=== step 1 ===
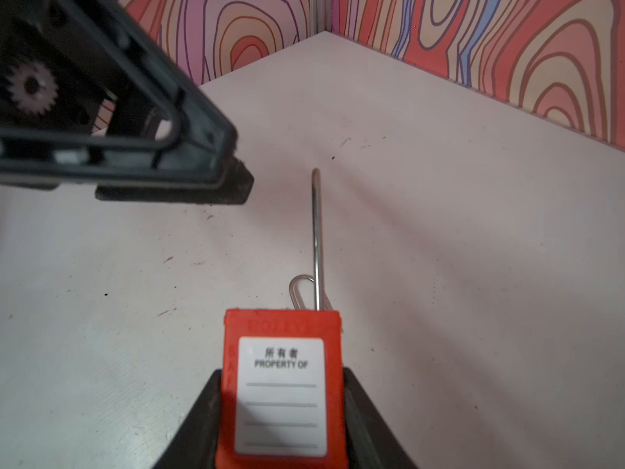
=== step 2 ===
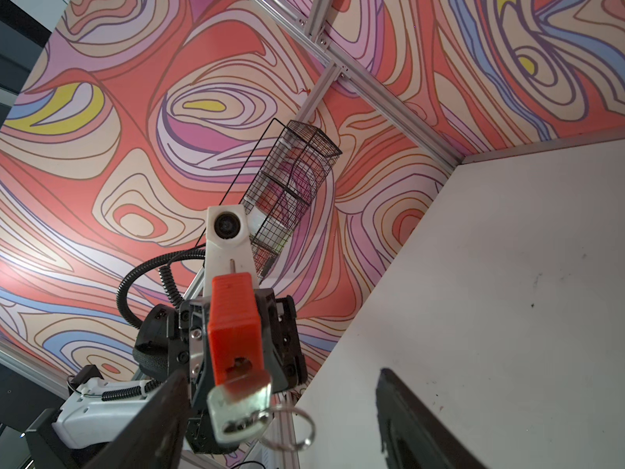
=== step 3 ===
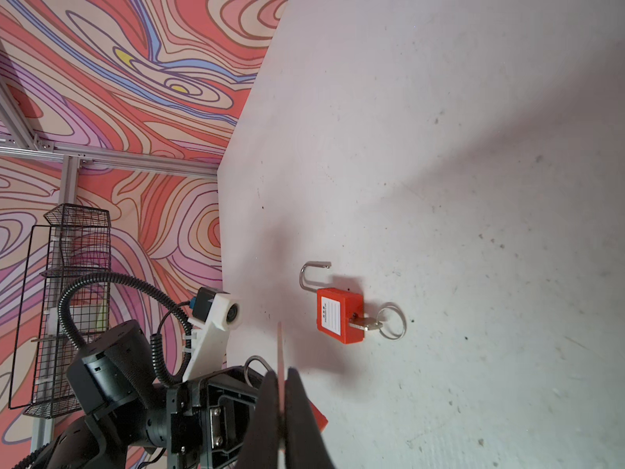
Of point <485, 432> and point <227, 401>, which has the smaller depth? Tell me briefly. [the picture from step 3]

Point <485, 432>, it seems.

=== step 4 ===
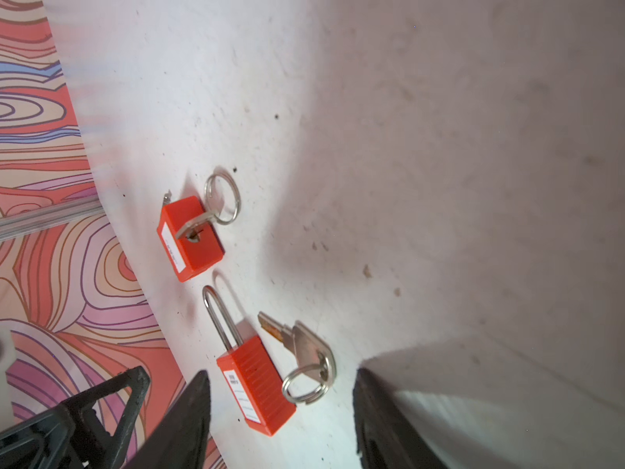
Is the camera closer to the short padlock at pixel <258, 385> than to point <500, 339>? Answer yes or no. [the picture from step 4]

no

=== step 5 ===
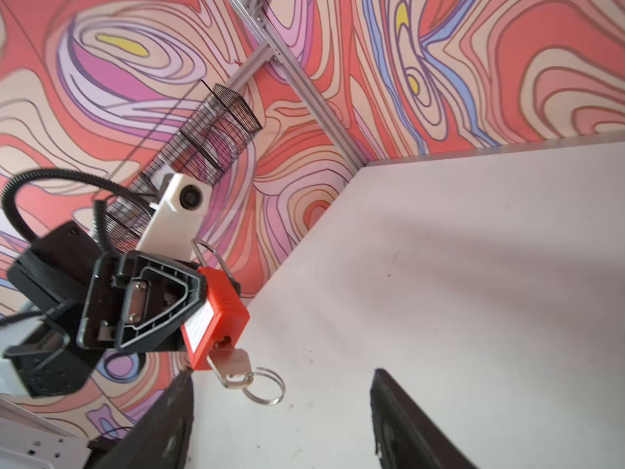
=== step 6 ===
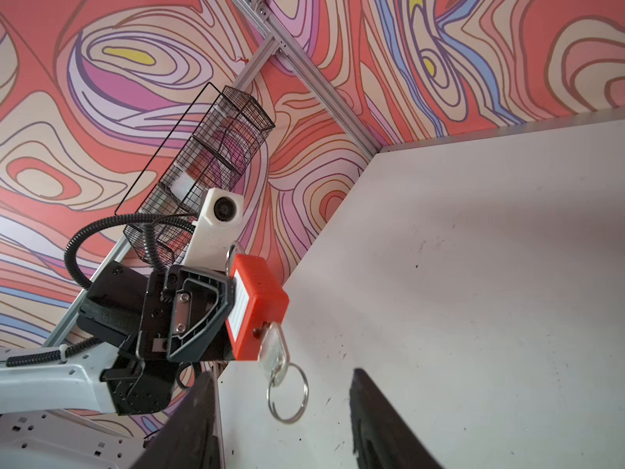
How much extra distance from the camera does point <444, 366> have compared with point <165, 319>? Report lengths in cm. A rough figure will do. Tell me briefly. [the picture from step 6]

Approximately 12 cm.

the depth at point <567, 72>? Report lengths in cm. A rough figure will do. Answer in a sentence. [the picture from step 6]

It's 38 cm away.

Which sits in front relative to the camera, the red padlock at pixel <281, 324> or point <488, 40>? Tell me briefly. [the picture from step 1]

The red padlock at pixel <281, 324>, I think.

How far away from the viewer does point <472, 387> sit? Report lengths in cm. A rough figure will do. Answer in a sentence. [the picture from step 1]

The depth is 20 cm.

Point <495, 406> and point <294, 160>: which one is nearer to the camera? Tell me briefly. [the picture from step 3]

point <495, 406>

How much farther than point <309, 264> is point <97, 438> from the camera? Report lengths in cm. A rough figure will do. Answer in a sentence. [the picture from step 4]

It's 8 cm deeper.

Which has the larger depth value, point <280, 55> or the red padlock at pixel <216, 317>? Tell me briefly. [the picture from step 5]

Looks like point <280, 55>.

